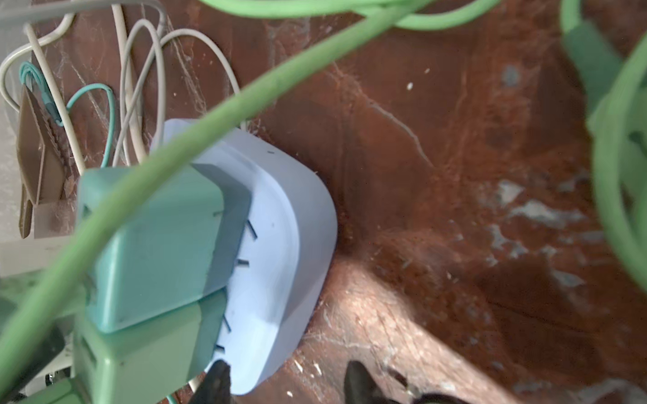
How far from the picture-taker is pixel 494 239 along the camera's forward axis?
100 mm

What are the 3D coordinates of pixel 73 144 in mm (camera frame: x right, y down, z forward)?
(-215, -46, 237)

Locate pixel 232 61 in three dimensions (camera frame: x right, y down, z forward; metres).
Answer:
(-0.046, -0.066, 0.148)

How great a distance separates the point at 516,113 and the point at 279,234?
0.076m

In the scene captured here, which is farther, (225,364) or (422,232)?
(422,232)

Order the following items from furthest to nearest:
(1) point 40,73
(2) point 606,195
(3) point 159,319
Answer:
(1) point 40,73 → (3) point 159,319 → (2) point 606,195

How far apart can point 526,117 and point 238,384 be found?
0.130 metres

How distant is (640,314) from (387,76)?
0.293 feet

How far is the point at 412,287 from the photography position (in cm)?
11.4

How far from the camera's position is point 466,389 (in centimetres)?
10.9

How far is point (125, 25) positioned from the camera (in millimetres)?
198

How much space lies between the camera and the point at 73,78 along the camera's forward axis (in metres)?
0.257

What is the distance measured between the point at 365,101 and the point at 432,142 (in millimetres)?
28

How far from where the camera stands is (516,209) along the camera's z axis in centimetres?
9.6

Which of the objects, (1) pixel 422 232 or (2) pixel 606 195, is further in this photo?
(1) pixel 422 232

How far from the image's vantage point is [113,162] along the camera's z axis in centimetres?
22.5

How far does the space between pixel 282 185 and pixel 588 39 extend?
83mm

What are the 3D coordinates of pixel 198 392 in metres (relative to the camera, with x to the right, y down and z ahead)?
(-0.032, 0.046, 0.075)

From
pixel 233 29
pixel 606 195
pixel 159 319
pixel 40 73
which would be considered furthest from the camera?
pixel 40 73

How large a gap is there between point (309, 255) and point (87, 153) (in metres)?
0.267

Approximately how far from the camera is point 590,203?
88 millimetres

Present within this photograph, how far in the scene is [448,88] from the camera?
0.332 ft

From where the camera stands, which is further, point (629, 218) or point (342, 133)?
point (342, 133)
